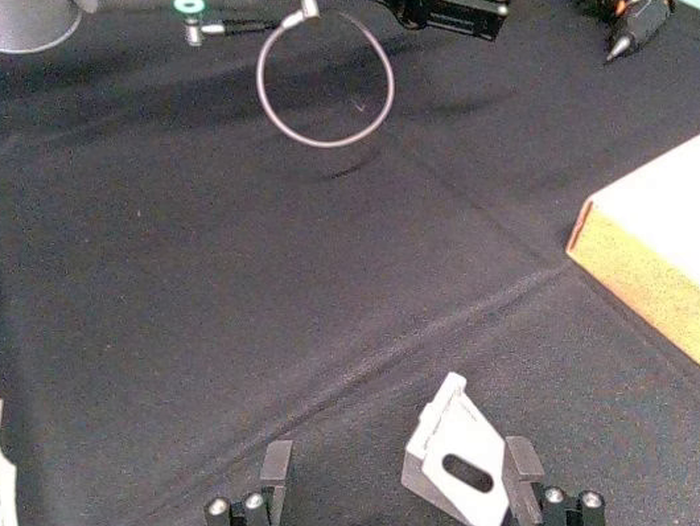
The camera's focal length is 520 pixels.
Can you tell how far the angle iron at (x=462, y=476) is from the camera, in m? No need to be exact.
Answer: 0.20 meters
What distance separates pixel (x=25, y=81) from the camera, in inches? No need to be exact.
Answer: 15 inches
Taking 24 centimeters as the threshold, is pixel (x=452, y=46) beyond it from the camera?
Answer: yep
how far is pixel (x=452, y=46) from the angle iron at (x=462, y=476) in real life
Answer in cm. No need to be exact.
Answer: 35 centimeters
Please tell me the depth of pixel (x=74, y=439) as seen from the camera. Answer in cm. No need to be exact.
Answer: 22 centimeters
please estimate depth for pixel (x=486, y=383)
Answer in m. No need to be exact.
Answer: 0.23 meters
